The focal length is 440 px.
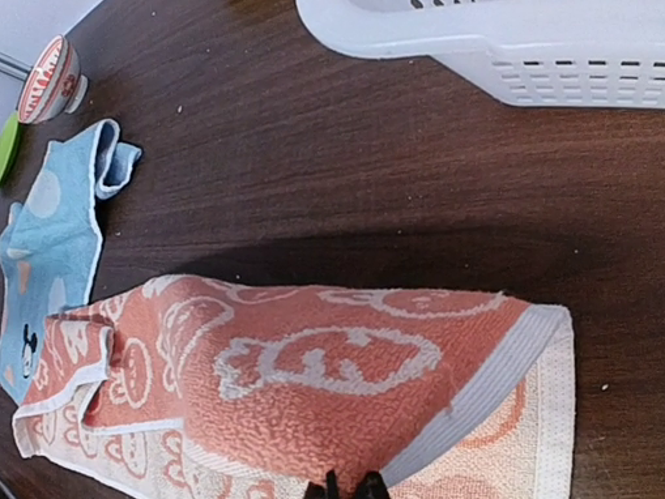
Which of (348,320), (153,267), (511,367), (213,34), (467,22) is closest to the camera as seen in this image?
(467,22)

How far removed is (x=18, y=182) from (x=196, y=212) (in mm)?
466

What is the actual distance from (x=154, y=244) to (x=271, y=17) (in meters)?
0.185

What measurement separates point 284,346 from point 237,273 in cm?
13.1

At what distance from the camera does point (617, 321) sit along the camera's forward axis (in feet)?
0.475

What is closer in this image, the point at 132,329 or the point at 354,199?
the point at 354,199

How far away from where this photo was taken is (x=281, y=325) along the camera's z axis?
14.4cm

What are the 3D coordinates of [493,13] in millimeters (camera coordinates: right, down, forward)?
(35, -53, 85)

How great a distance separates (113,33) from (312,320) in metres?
0.505

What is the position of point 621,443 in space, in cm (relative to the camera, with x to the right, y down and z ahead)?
(11.0, 7.4, 13.3)

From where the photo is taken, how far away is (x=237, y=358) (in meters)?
0.129

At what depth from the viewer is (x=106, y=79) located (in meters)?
0.430

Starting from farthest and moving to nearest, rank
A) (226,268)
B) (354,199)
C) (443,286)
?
(226,268), (354,199), (443,286)

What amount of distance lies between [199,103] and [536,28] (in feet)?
0.922

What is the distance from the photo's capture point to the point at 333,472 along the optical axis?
81 mm

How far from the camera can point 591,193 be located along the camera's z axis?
0.522ft

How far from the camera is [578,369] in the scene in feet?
0.491

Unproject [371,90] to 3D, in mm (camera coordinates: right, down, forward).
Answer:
(21, -86, 229)

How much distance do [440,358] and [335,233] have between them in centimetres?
11.7

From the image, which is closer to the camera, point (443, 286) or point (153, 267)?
point (443, 286)

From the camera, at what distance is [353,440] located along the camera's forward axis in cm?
8.9

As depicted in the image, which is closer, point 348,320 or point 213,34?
point 348,320

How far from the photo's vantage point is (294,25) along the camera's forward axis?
275 mm
